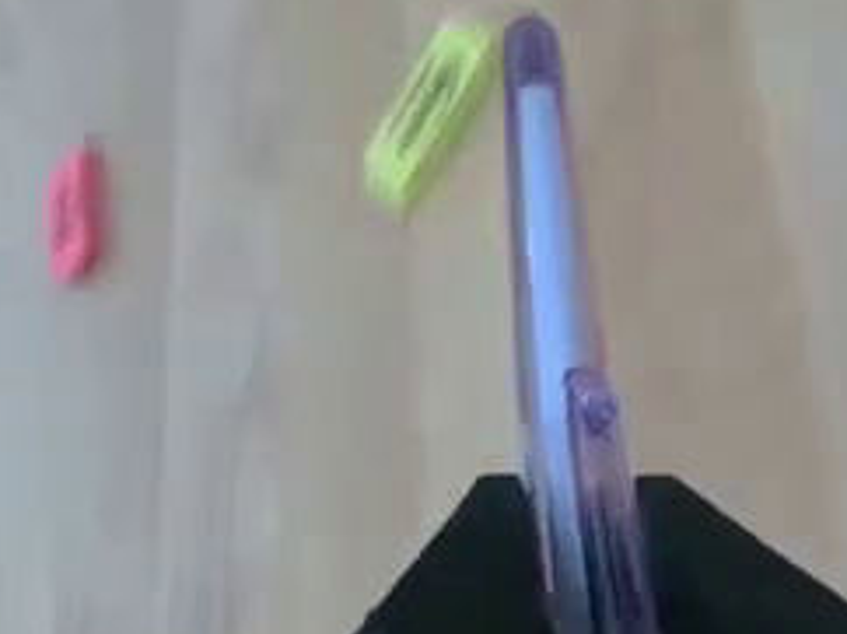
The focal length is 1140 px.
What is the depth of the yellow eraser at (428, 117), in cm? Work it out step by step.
Physical size: about 5.1 cm
Opposite edges: (380, 197), (483, 26)
Apparent size = sqrt((483 - 380)^2 + (197 - 26)^2) = 200 px
Depth = focal length * physical size / apparent size = 1140 * 5.1 / 200 = 29.1 cm
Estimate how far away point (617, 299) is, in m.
0.250
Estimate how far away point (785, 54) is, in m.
0.242
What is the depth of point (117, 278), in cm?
36.4
